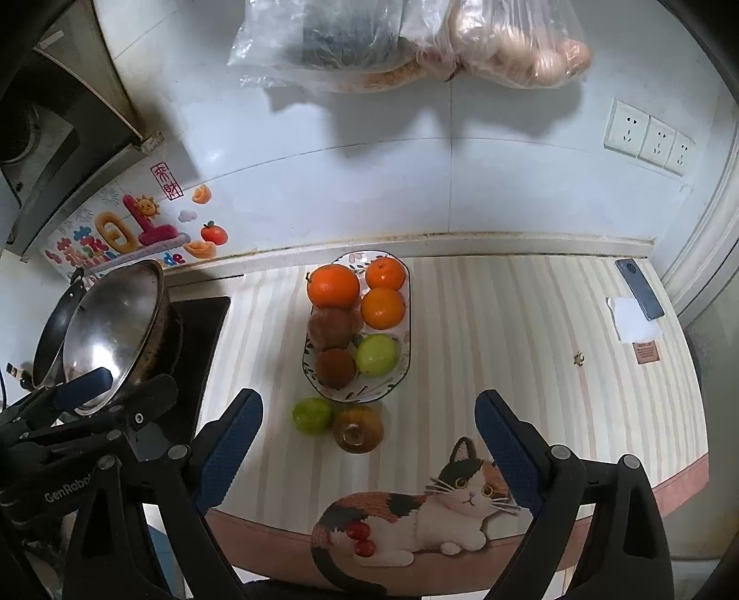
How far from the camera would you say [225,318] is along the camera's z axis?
1.698ft

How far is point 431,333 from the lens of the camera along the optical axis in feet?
1.431

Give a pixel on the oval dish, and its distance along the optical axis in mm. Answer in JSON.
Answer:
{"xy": [403, 369], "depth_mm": 385}

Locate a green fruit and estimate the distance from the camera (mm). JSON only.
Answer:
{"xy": [313, 416], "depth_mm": 346}

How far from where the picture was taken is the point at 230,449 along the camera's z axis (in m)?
0.079

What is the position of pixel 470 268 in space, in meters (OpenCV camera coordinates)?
(0.187, -0.081, 0.491)

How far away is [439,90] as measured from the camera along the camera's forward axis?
0.880 ft

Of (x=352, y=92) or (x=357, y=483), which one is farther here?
(x=357, y=483)

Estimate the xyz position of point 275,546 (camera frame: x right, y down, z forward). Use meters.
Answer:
(-0.129, 0.329, 0.285)

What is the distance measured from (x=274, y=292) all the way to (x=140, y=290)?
0.261 m

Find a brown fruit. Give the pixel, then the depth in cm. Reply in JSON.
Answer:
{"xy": [358, 428], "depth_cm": 31.8}

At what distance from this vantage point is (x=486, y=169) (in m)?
0.365

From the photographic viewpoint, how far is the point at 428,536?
27.6cm

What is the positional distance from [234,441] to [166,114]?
1.510 ft

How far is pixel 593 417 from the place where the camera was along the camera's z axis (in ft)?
1.016

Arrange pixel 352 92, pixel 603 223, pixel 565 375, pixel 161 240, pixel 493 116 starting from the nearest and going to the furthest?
pixel 352 92 < pixel 493 116 < pixel 565 375 < pixel 603 223 < pixel 161 240

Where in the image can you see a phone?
(640, 289)

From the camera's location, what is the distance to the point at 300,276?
0.542m

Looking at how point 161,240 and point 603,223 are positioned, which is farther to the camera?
point 161,240

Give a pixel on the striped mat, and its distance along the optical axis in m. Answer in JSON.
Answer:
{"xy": [531, 323], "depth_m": 0.414}

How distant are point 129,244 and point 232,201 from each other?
34.4 centimetres

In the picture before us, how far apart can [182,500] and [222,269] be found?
59.7 centimetres
